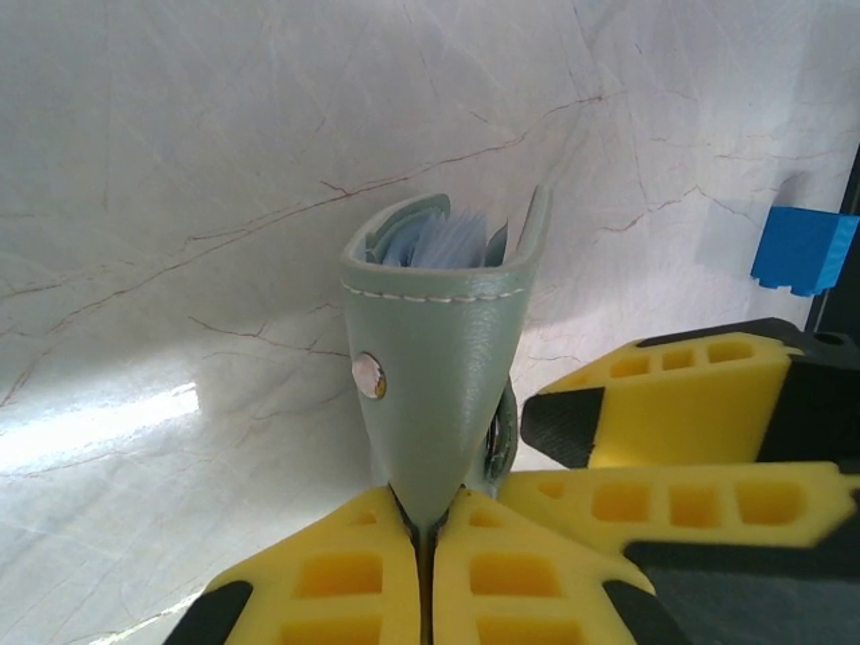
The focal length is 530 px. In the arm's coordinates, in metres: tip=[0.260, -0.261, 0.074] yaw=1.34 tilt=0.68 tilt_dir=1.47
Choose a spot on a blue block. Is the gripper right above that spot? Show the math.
Blue block: pixel (804, 250)
Going straight down, the gripper lands at: (285, 401)
Gap right in the picture ≈ 0.271 m
Gap up in the picture ≈ 0.003 m
Picture right, in the arm's axes = (cos(yaw), sin(yaw)) = (cos(1.34), sin(1.34)) = (0.229, 0.973)
Picture up, in the arm's axes = (-sin(yaw), cos(yaw)) = (-0.973, 0.229)
Move = gap right × picture right + gap up × picture up = 0.271 × (0.229, 0.973) + 0.003 × (-0.973, 0.229) = (0.059, 0.264) m
New position = tip + move = (0.260, -0.261) + (0.059, 0.264) = (0.319, 0.003) m
Distance to move = √(0.059² + 0.264²) = 0.271 m
Lined up (within 0.02 m)? 0.271 ≥ 0.02, so no
